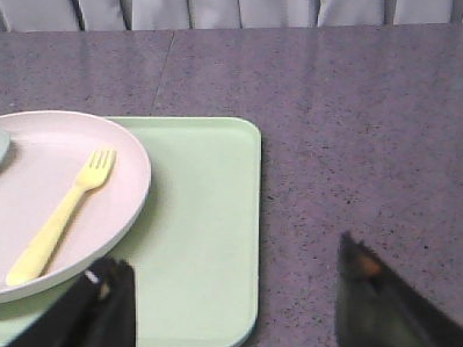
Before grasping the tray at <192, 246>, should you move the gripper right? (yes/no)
No
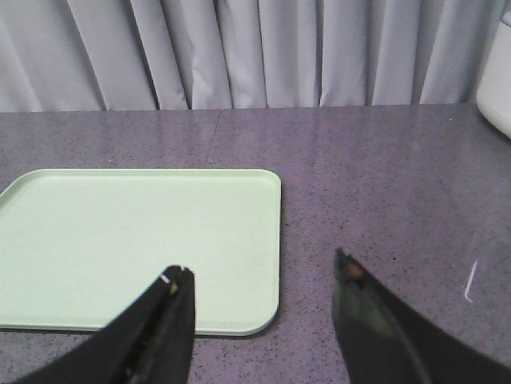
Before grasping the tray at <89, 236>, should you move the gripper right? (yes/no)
No
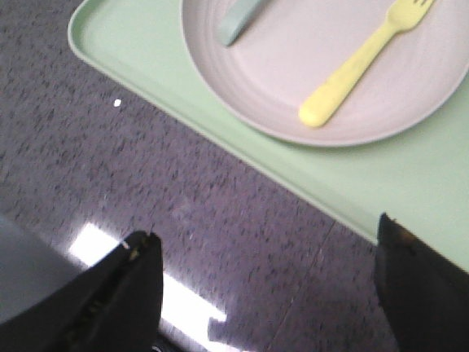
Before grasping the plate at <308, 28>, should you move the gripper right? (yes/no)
Yes
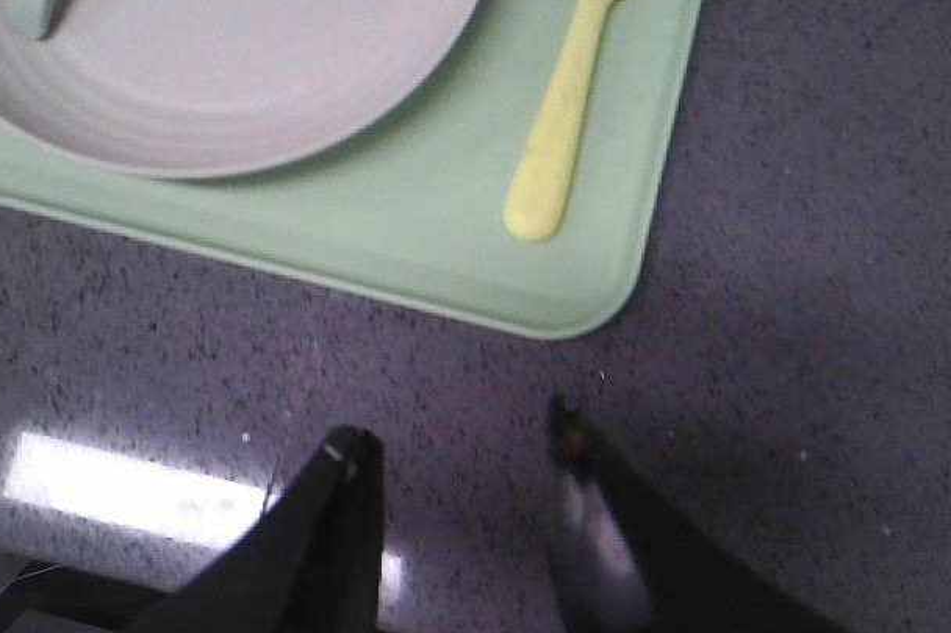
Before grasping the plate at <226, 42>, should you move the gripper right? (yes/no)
No
